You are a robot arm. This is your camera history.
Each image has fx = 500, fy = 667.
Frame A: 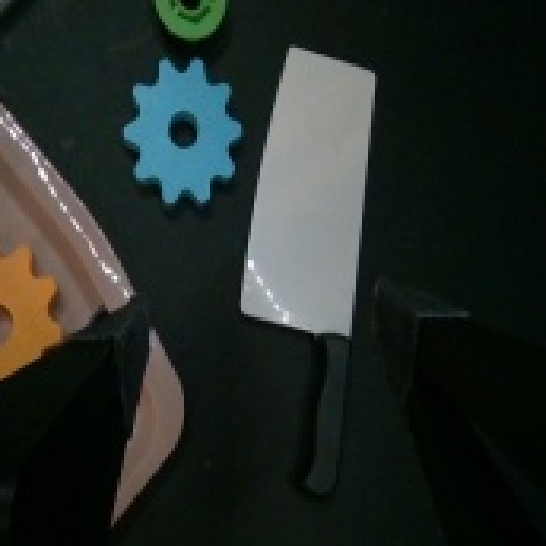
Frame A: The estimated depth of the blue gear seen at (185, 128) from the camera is 256 mm.
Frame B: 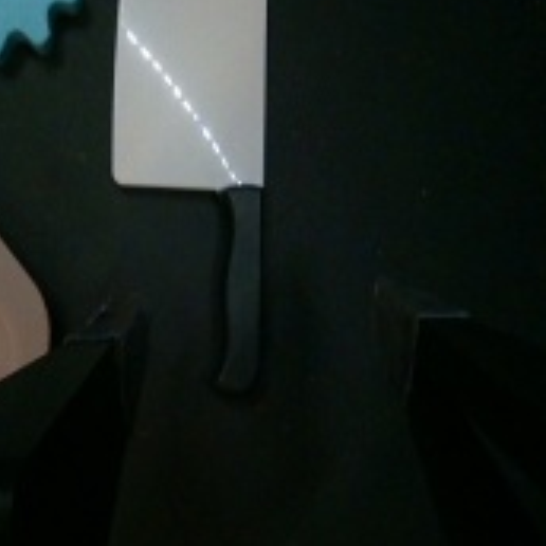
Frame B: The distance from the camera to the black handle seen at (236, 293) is 185 mm.
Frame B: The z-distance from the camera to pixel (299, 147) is 198 mm.
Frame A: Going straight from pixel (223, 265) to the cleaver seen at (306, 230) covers 45 mm.
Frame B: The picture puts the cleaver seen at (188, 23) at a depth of 191 mm.
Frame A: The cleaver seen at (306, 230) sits 261 mm from the camera.
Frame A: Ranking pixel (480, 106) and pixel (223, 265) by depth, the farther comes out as pixel (480, 106).
